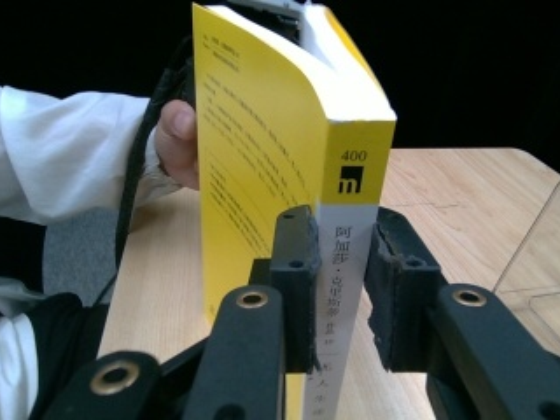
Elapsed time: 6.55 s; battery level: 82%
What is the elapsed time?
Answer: The elapsed time is 6.55 s.
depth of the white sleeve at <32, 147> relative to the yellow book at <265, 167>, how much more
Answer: About 19.0 cm
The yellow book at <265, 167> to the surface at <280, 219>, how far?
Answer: About 5.6 cm
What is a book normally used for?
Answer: A book is normally used for reading.
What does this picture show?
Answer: A black gripper is positioned around the spine of a partly opened paperback standing upright on a wooden table, with a person's hand behind it.
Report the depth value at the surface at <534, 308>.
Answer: About 32.6 cm
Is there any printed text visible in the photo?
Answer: Yes, there is printed text in view.
